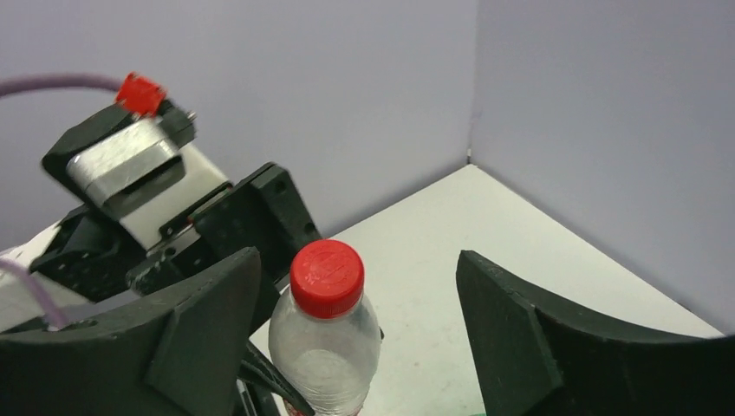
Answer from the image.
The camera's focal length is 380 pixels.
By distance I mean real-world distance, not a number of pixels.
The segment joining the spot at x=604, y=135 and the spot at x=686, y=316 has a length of 35.4 centimeters.
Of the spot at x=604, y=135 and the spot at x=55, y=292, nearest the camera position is the spot at x=55, y=292.
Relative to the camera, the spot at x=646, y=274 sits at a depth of 72.1 centimeters.
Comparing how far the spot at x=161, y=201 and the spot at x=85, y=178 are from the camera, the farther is the spot at x=161, y=201.
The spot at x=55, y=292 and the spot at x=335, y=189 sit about 58.5 centimeters from each other.
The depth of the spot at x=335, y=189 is 84.5 centimeters.
